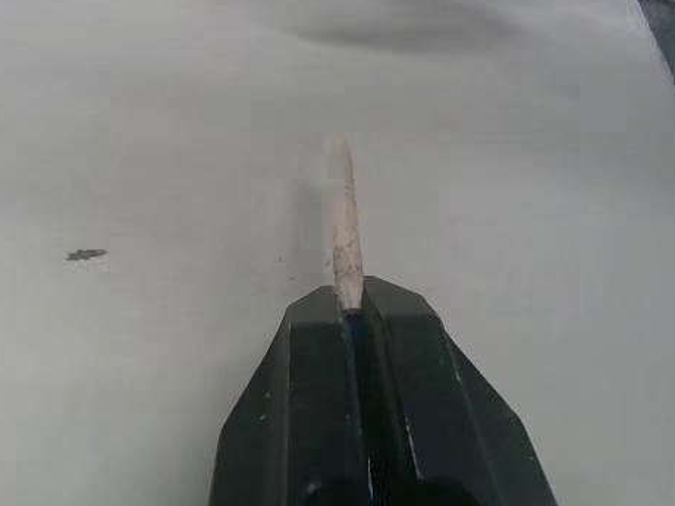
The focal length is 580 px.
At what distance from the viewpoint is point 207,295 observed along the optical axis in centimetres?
11.5

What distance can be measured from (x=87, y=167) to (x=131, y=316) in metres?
0.04

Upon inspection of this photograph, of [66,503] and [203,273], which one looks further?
[203,273]

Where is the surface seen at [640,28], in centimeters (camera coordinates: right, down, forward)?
(11.8, -8.7, 22.9)

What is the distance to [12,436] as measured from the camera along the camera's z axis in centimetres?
9.3

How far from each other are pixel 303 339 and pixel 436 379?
0.056 feet

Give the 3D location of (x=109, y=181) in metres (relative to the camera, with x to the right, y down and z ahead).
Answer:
(-0.053, -0.017, 0.129)

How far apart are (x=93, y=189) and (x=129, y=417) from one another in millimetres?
55

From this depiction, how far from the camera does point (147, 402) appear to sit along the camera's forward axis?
0.10m

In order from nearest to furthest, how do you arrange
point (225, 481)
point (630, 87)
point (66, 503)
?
point (225, 481), point (66, 503), point (630, 87)

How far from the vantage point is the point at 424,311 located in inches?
3.03

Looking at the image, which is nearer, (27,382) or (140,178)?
(27,382)

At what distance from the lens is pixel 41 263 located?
11.3cm

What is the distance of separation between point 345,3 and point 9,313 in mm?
148

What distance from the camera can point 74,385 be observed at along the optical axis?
0.10 metres

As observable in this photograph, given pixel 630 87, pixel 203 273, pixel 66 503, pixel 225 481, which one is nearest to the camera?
pixel 225 481

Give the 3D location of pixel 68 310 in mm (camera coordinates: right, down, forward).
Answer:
(-52, 11, 108)

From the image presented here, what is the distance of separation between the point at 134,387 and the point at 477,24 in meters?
0.17

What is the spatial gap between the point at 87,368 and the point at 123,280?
2.0 centimetres

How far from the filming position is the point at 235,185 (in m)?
0.14

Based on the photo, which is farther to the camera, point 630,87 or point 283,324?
point 630,87

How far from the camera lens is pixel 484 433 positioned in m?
0.06

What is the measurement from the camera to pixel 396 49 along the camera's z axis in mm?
184
